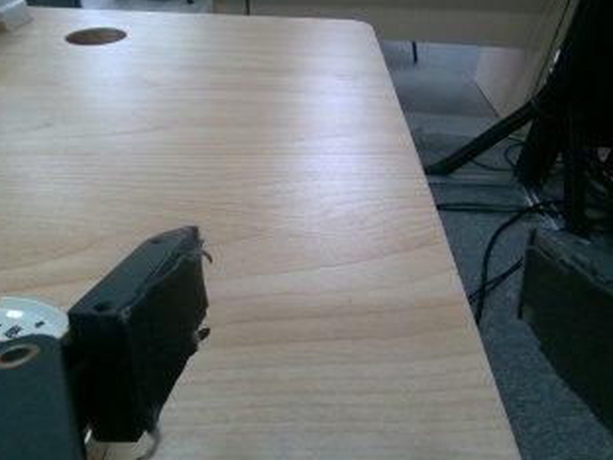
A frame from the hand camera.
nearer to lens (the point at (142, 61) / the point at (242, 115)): the point at (242, 115)
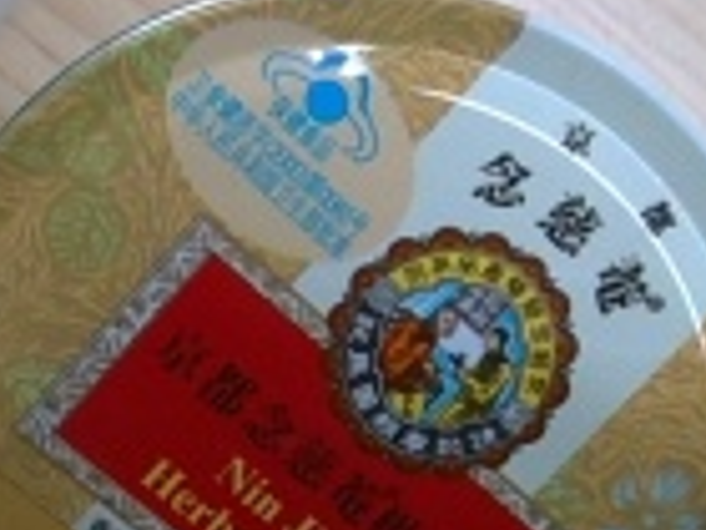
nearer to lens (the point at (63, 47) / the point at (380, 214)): the point at (380, 214)
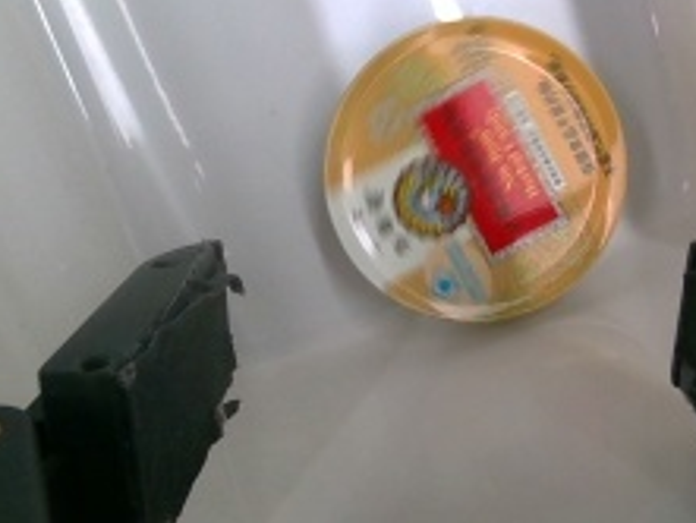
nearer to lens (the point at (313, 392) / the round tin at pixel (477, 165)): the round tin at pixel (477, 165)
